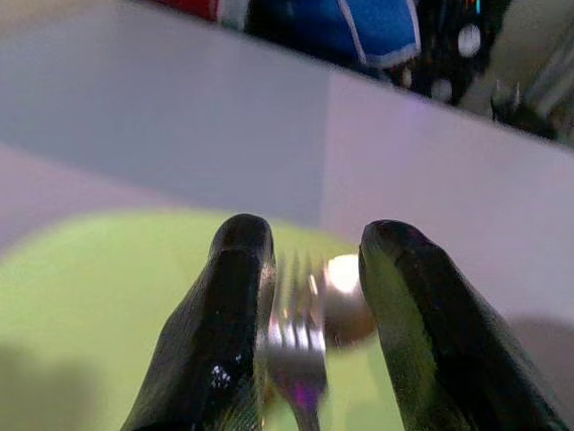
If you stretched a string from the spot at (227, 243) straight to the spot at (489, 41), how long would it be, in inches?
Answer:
Around 38.9 inches.
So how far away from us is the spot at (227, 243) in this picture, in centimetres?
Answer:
About 8.6 centimetres from the camera.
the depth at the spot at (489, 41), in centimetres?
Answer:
About 87.8 centimetres.
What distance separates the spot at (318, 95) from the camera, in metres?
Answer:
About 0.471 metres.
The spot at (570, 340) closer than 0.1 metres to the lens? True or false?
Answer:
False.
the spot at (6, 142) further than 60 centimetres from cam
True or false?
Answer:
False.
